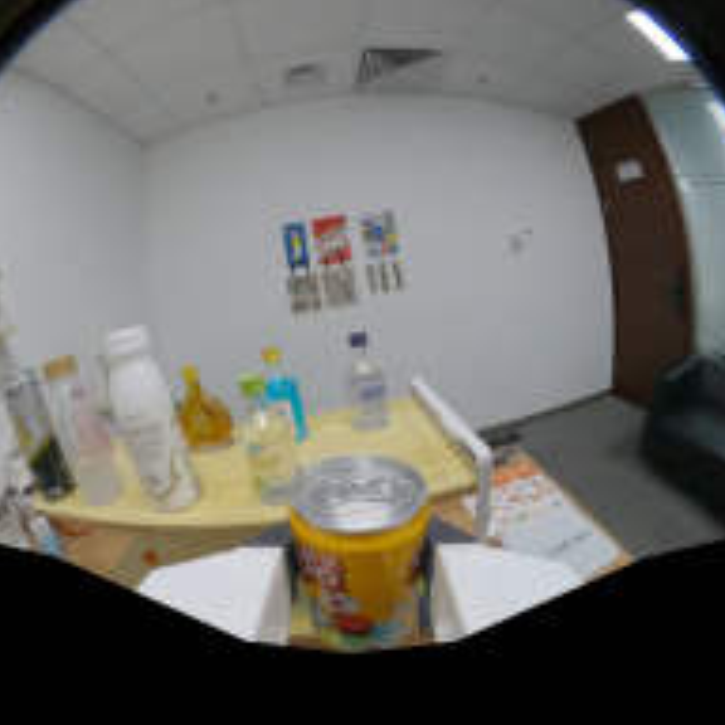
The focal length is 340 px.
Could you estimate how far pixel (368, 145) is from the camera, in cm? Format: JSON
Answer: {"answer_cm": 178.5}
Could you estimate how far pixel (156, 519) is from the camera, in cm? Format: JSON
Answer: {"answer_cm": 20.6}
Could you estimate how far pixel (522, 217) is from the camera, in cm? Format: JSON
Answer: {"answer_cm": 198.7}
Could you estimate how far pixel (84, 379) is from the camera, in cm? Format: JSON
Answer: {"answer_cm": 108.3}
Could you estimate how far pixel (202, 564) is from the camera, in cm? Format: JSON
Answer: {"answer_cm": 7.5}
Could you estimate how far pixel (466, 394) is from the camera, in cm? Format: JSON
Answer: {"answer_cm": 221.2}
